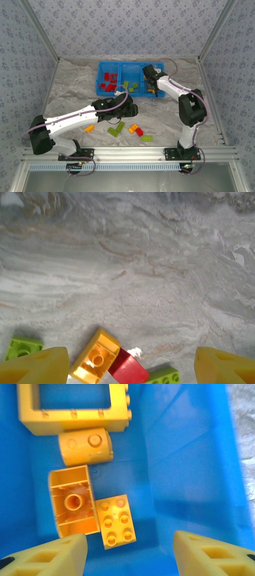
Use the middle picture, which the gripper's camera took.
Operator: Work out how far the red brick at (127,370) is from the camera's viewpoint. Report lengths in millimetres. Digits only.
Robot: 233
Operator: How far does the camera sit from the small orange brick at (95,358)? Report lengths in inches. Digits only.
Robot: 9.1
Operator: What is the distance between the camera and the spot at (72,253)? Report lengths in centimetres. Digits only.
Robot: 23.8
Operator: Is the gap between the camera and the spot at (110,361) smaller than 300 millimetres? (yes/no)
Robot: yes
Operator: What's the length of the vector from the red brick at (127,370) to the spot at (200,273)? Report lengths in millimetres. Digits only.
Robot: 188
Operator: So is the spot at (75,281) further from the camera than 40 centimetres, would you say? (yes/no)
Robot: no
